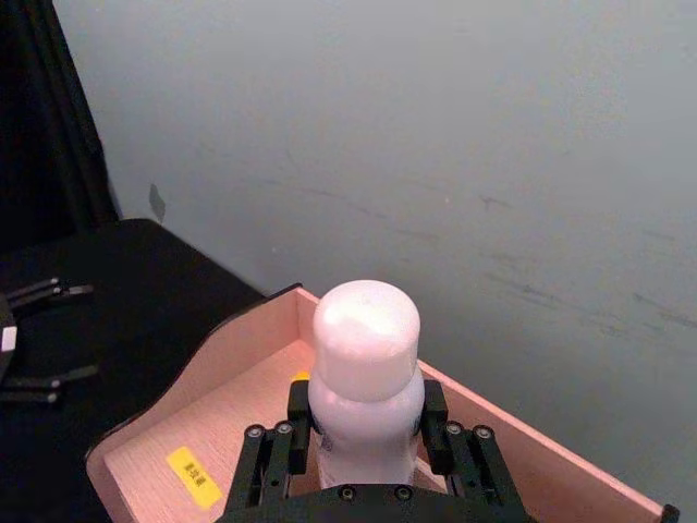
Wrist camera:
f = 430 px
Which sits in front relative to the camera, pixel x=616, y=194 or pixel x=317, y=157? Tell me briefly.

pixel x=616, y=194

how far away is pixel x=317, y=157 from pixel x=477, y=74
Tell me briefly.

approx 182 mm

In the actual world, pixel x=477, y=376 is how far from pixel x=643, y=149? Answer in a sentence.

I'd say 225 mm.

Which is nearer to us in this shot, pixel x=444, y=90 or pixel x=643, y=149? Tell me briefly.

Pixel x=643, y=149, by the look of it.

